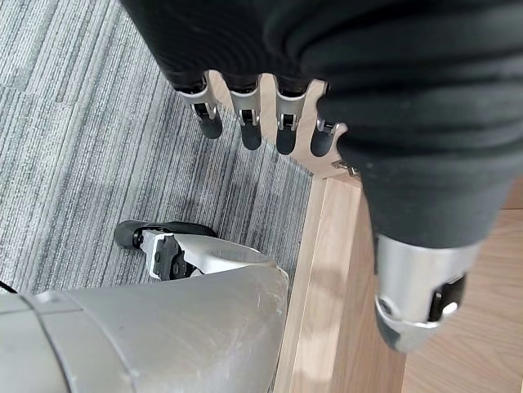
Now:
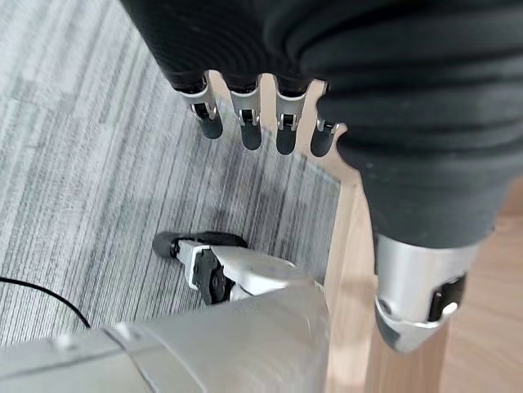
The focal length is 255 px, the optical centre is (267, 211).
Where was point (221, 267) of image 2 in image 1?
[182, 252]
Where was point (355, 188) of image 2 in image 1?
[327, 181]
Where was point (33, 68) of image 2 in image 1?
out of view
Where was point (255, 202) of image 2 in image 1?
[226, 192]
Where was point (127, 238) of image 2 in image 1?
[86, 227]
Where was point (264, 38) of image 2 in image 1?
on the gripper
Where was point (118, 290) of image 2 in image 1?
[76, 282]
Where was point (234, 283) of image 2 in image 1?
[194, 268]
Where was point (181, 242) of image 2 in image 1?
[144, 232]
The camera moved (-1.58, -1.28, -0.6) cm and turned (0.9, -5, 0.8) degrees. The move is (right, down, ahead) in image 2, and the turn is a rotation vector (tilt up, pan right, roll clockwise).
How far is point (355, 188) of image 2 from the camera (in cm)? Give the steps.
In image 1: (327, 181)
Lens distortion: small
With the camera's turn undone = (327, 181) rotated by (-0.9, 5, -0.8) degrees = (350, 183)
Parallax in x = 350 - 355 = -5 px, too small to triangulate
Depth ≈ 64.8 cm
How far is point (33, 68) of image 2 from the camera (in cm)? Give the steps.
In image 1: out of view, so can't triangulate
Depth ≈ 47.7 cm
